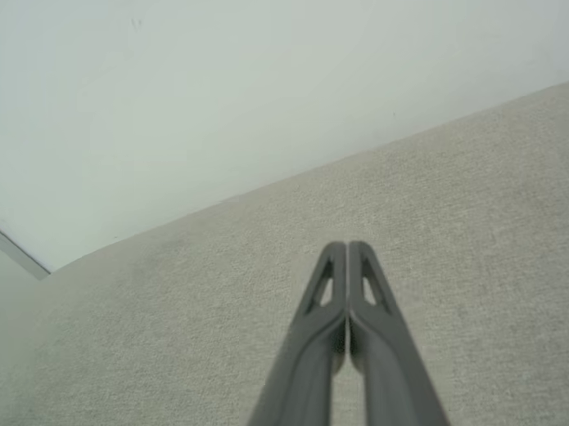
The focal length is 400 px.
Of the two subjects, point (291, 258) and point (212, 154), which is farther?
point (212, 154)

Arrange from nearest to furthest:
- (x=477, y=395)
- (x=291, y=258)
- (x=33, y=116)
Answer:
(x=477, y=395), (x=291, y=258), (x=33, y=116)

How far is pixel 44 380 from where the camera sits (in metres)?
0.424

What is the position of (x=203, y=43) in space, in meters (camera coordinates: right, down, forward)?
(-0.124, -0.266, 0.665)

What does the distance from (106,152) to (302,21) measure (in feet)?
1.548

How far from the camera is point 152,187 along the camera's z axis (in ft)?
2.842

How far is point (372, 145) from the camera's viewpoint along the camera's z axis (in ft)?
2.236

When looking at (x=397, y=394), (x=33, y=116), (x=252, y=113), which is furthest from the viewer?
(x=33, y=116)

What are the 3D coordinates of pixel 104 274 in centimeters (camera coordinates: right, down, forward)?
(-24.3, 8.4, 58.4)

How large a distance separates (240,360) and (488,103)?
53.7 cm

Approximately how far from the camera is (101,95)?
770 mm

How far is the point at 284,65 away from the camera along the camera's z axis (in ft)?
2.128

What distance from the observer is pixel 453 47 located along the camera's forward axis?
0.566m

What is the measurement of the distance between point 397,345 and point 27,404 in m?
0.456

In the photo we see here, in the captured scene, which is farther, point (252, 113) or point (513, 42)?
point (252, 113)

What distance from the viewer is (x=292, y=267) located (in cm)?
35.5

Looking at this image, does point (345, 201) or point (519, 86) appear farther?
point (519, 86)

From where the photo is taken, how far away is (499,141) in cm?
35.5

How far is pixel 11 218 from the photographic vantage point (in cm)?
104.9

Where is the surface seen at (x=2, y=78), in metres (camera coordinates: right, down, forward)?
(-0.509, -0.245, 0.804)

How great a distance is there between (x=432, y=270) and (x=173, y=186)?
2.197 feet

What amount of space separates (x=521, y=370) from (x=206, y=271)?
0.315 metres

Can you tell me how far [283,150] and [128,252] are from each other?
0.994 ft
